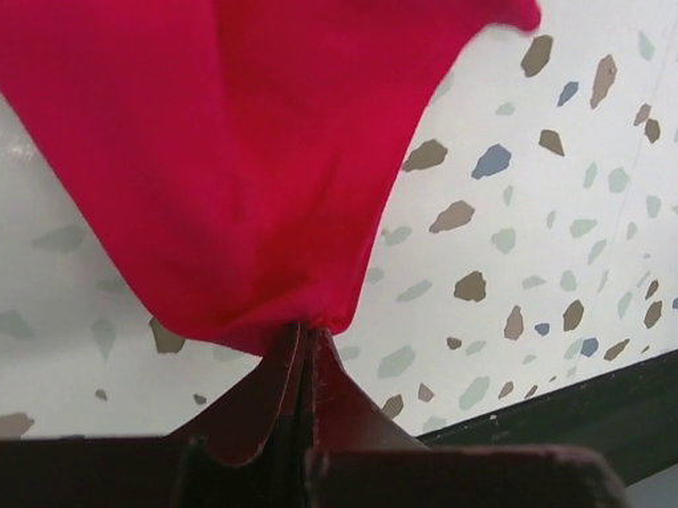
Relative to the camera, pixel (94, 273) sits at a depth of 15.7 centimetres.
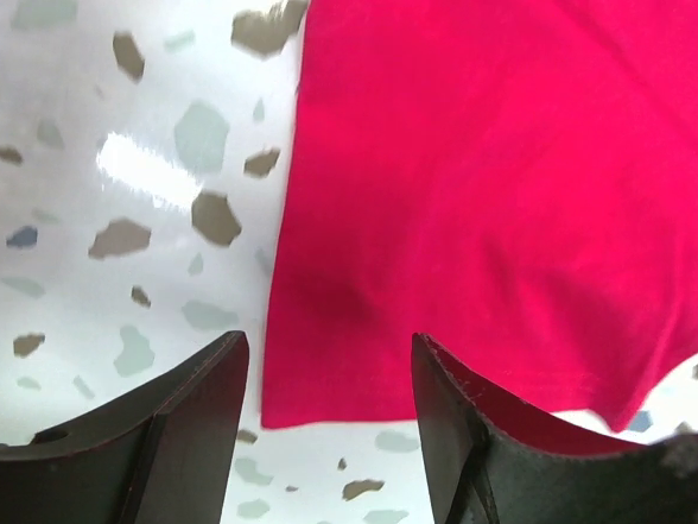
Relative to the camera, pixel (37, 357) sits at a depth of 17.3 centimetres.
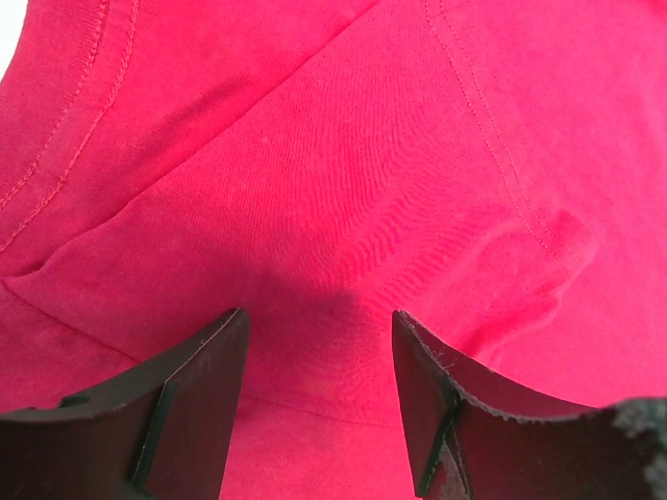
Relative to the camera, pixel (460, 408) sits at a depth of 7.1 centimetres.
